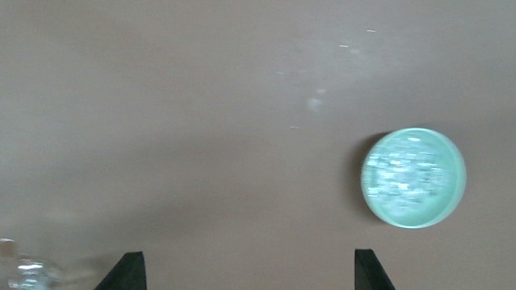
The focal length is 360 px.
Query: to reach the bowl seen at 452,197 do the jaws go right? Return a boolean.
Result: true
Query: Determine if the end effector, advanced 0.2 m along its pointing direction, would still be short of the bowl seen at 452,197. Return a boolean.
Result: true
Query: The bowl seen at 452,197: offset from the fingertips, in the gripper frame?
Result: right by 0.257 m, down by 0.077 m and forward by 0.320 m
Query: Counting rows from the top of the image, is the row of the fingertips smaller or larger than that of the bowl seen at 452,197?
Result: larger
